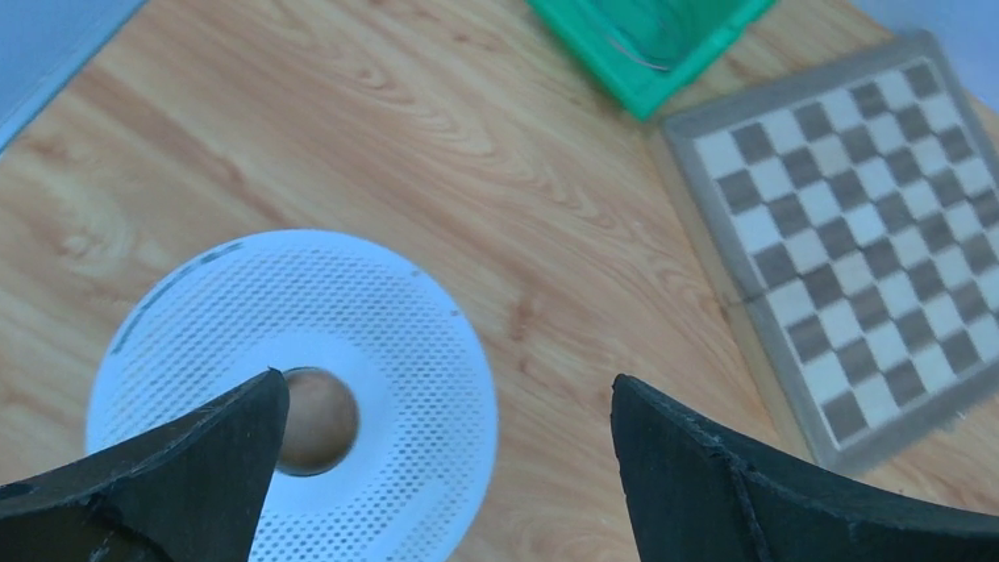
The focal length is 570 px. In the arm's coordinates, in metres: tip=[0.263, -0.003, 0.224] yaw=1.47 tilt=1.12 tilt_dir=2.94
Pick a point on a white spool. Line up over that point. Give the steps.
White spool: at (291, 299)
Where the gripper would land: (385, 415)
Gap right in the picture ≈ -0.051 m
Gap up in the picture ≈ 0.057 m
Picture right, in the arm's axes = (cos(yaw), sin(yaw)) = (cos(1.47), sin(1.47)) = (0.101, 0.995)
Picture up, in the arm's axes = (-sin(yaw), cos(yaw)) = (-0.995, 0.101)
Move = gap right × picture right + gap up × picture up = -0.051 × (0.101, 0.995) + 0.057 × (-0.995, 0.101) = (-0.062, -0.045) m
Goal = tip + move = (0.263, -0.003) + (-0.062, -0.045) = (0.201, -0.048) m
Length of the move = √((-0.062)² + (-0.045)²) = 0.077 m
Lined up already (within 0.02 m)? 0.077 ≥ 0.02, so no
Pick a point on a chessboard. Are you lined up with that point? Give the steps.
Chessboard: at (829, 171)
Where the gripper would land: (385, 415)
Gap right in the picture ≈ 0.336 m
Gap up in the picture ≈ 0.193 m
Picture right, in the arm's axes = (cos(yaw), sin(yaw)) = (cos(1.47), sin(1.47)) = (0.101, 0.995)
Picture up, in the arm's axes = (-sin(yaw), cos(yaw)) = (-0.995, 0.101)
Move = gap right × picture right + gap up × picture up = 0.336 × (0.101, 0.995) + 0.193 × (-0.995, 0.101) = (-0.158, 0.354) m
Goal = tip + move = (0.263, -0.003) + (-0.158, 0.354) = (0.105, 0.351) m
Length of the move = √((-0.158)² + 0.354²) = 0.388 m
Lined up (within 0.02 m)? 0.388 ≥ 0.02, so no
